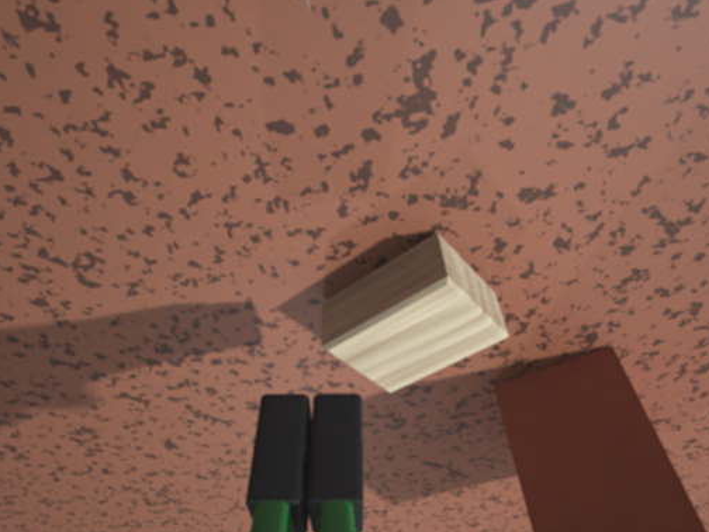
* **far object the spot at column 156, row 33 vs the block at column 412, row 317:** block at column 412, row 317
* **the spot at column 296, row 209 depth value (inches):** 4.7
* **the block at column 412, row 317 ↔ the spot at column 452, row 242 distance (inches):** 0.9
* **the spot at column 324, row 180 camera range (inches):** 4.4
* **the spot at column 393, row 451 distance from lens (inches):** 8.0
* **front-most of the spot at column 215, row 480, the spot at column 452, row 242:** spot at column 452, row 242
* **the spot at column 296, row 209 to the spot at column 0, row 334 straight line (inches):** 3.9
